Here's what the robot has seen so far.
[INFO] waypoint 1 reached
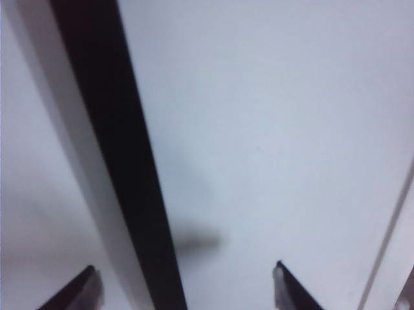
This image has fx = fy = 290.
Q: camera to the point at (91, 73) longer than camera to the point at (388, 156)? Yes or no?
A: No
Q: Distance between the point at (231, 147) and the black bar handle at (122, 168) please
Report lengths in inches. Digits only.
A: 1.4
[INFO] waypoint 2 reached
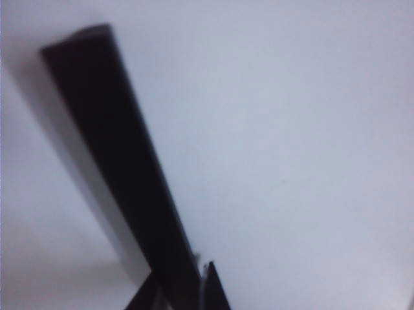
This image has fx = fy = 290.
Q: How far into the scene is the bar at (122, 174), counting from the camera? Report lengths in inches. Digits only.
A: 3.3
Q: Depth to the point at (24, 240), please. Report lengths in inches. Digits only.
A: 4.1
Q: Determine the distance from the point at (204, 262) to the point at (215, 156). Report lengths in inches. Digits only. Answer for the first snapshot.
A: 2.1
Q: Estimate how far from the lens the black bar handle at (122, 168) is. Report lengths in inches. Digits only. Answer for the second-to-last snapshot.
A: 3.8
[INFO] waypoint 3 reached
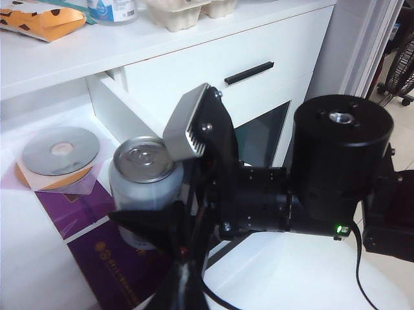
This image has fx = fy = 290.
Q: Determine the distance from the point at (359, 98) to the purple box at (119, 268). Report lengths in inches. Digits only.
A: 13.1
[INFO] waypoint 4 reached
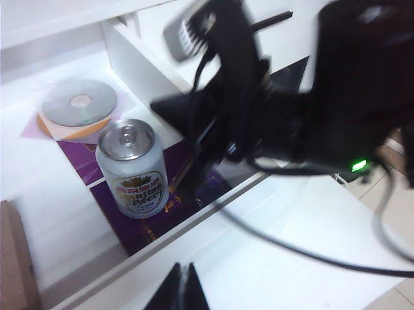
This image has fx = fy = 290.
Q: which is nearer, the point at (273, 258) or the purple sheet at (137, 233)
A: purple sheet at (137, 233)
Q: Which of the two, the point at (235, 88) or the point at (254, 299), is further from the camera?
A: point at (254, 299)
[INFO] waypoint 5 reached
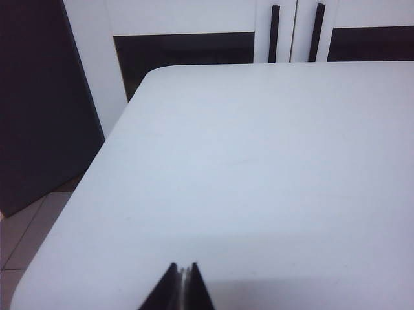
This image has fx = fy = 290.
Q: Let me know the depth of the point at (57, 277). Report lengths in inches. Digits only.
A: 7.7
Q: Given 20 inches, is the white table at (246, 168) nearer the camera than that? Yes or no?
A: Yes
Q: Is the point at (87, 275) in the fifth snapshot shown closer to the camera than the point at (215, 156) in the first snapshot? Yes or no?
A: No
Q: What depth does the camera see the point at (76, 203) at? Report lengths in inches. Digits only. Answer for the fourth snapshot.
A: 15.8
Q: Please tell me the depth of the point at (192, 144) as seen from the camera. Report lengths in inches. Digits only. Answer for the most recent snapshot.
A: 12.5
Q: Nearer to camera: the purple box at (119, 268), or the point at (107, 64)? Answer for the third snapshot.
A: purple box at (119, 268)
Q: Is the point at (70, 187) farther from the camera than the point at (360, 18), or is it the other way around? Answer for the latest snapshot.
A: point at (70, 187)
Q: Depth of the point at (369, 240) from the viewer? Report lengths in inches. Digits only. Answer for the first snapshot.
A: 5.1
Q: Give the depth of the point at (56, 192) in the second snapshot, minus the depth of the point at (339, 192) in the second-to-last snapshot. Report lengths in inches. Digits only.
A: -20.7
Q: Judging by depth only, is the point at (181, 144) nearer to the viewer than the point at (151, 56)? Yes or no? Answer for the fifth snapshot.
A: Yes
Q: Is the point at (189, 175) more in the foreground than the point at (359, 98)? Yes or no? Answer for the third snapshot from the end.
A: No
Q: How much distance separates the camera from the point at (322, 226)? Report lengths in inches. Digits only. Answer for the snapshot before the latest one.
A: 22.4
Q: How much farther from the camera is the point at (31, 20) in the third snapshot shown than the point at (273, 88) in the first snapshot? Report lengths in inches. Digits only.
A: 13.3
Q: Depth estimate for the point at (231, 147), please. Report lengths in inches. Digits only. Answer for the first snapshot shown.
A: 3.9
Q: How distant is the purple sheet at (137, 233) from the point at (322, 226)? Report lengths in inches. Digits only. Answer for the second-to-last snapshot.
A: 14.3
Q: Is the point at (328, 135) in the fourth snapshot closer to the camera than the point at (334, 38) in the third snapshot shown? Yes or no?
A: Yes
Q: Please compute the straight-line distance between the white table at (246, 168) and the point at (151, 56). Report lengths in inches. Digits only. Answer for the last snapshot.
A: 14.8
